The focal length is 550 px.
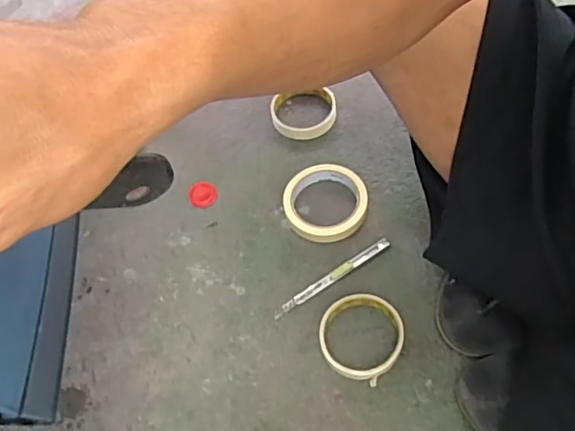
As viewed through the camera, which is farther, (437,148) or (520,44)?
(437,148)

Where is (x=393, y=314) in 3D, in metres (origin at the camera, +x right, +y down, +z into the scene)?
(0.111, 0.103, 0.580)

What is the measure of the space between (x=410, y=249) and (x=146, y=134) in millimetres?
464

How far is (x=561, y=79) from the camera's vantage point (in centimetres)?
45.3

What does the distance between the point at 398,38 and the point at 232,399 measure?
40.4 centimetres

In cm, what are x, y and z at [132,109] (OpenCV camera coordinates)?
(-5.6, -3.8, 19.9)

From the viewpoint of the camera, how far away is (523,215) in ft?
1.54

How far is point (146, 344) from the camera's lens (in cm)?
59.8

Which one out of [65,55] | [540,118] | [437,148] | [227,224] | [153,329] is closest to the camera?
[65,55]

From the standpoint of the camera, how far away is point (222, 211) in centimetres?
67.9

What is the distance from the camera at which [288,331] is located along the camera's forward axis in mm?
592

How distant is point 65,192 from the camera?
0.19m

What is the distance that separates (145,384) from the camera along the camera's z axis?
57.8 centimetres

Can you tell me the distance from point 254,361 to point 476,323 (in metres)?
0.23

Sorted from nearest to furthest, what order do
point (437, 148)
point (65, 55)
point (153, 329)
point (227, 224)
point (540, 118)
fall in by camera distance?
point (65, 55), point (540, 118), point (437, 148), point (153, 329), point (227, 224)

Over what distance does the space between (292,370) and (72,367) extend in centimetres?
23.9

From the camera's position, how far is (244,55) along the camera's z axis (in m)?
0.23

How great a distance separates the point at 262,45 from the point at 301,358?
407 millimetres

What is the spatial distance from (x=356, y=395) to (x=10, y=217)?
44.0 centimetres

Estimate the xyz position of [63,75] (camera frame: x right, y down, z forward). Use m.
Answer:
(-0.075, -0.047, 0.184)

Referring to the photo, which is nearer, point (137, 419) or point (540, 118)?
point (540, 118)

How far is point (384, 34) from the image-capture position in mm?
278

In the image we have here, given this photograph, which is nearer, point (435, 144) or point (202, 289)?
point (435, 144)
